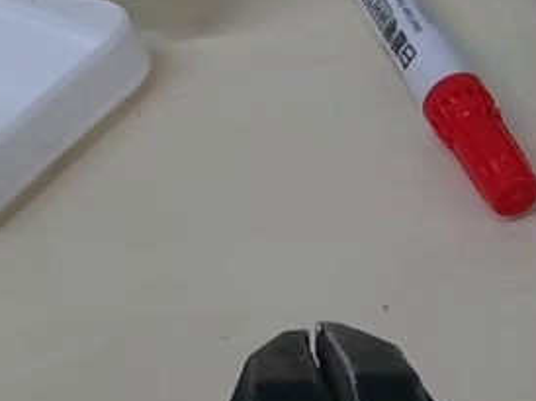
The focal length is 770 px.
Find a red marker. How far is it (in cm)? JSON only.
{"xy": [452, 96], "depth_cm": 16.1}
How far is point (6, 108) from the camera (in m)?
0.229
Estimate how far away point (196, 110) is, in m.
0.211
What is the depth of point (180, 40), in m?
0.233
